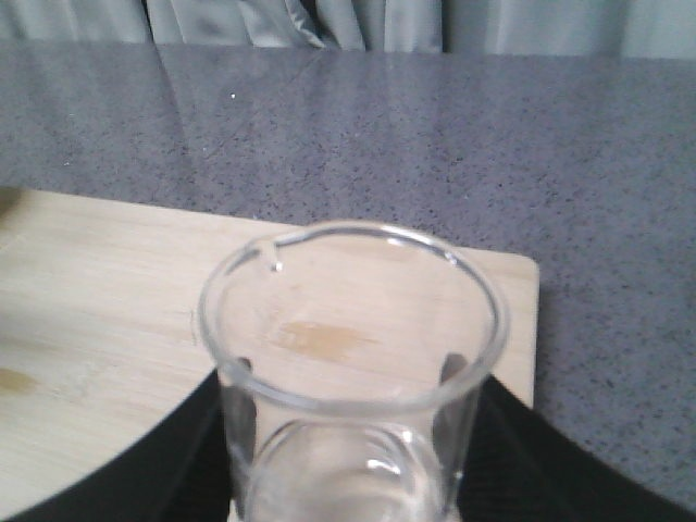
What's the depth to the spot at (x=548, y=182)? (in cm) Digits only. 30.7
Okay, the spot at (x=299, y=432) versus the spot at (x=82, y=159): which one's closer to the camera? spot at (x=299, y=432)
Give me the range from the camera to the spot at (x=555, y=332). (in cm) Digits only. 21.3
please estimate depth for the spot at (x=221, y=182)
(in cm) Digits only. 33.1
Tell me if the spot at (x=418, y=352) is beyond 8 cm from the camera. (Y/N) Y
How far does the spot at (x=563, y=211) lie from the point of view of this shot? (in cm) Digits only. 28.2
